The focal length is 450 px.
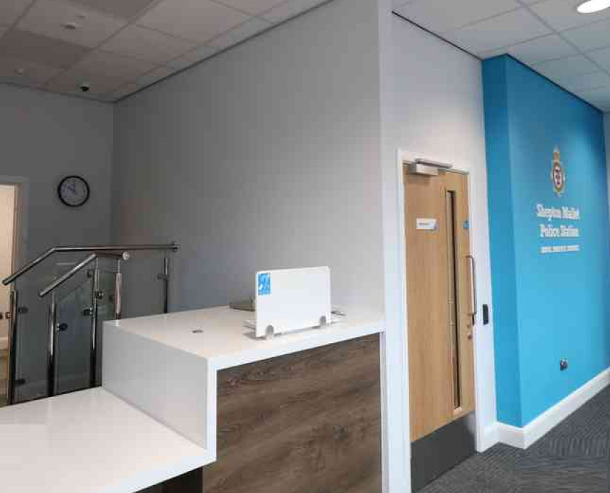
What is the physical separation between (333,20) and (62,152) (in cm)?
327

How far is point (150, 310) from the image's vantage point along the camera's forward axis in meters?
4.19

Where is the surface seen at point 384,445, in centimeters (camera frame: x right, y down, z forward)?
(39, 99, 221)

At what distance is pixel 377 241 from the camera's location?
7.61 feet

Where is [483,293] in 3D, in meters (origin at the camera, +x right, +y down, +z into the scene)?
(1.30, 0.34, 3.26)

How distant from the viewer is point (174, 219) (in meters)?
3.95

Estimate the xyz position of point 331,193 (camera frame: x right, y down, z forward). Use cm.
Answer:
(15, -30, 256)

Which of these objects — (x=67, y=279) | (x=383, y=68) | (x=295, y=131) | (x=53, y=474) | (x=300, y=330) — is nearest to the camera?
(x=53, y=474)

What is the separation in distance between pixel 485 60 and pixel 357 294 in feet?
7.37

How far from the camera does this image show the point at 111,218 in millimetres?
4849

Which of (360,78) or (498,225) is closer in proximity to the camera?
(360,78)

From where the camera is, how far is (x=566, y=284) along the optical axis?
3.88 m

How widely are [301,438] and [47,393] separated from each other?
7.71ft

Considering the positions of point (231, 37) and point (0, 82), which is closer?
point (231, 37)

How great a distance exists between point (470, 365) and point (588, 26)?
238cm

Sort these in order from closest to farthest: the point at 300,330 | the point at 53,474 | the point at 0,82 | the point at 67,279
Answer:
1. the point at 53,474
2. the point at 300,330
3. the point at 67,279
4. the point at 0,82

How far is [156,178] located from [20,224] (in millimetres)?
1405

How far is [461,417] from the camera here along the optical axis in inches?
118

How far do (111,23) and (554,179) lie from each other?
3.61m

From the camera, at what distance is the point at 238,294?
10.6ft

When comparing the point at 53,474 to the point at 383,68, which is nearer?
the point at 53,474

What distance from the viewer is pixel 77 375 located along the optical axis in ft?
12.7

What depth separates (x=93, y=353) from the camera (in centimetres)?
356
